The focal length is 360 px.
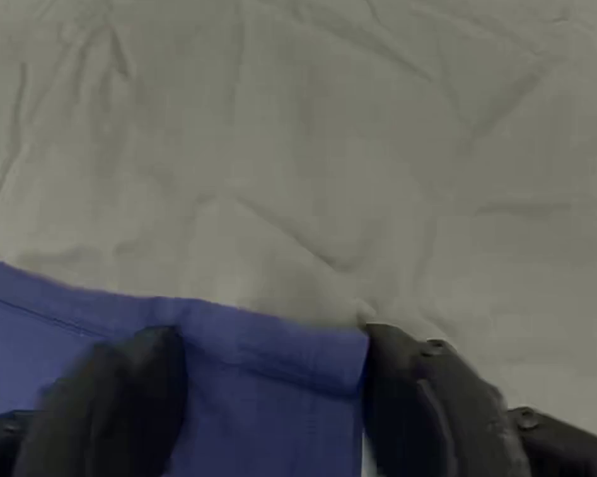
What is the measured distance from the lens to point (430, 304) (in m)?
0.10

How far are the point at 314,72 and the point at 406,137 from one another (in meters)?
0.04

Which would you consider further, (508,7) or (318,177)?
(508,7)

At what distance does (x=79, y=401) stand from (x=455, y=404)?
0.08 meters

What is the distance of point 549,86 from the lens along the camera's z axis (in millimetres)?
140

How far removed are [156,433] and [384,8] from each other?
0.638 feet

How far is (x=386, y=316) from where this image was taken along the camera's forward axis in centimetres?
10.3

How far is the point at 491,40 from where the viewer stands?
0.479ft

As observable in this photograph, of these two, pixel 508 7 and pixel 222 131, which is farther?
pixel 508 7

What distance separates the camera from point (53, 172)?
0.11 m

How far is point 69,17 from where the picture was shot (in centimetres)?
13.7

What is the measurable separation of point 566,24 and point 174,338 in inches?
10.91

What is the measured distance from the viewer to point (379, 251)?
10.9cm

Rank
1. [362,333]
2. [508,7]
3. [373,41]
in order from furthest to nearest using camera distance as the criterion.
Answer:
[508,7] → [373,41] → [362,333]

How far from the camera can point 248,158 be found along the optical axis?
0.382 feet

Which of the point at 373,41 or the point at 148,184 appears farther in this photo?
the point at 373,41

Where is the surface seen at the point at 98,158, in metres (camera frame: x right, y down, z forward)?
(-0.072, -0.027, 0.113)

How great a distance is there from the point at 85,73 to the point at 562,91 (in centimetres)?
23.0

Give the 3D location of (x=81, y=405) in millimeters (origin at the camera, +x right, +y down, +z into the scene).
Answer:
(-47, 40, 66)

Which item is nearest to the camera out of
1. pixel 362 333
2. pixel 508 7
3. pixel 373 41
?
pixel 362 333

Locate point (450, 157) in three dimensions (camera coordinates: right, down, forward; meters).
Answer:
(0.056, -0.028, 0.121)

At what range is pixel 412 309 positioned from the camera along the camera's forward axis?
0.342 ft
